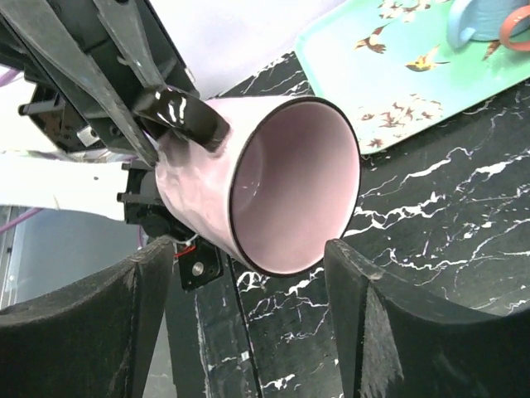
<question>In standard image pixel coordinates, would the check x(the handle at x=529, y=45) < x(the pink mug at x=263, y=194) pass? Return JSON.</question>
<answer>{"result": "no"}</answer>
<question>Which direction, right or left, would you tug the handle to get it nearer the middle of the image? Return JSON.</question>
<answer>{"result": "left"}</answer>
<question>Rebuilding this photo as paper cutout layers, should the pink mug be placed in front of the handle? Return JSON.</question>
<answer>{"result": "yes"}</answer>
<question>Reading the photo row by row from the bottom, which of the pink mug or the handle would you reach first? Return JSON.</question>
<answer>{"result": "the pink mug"}</answer>
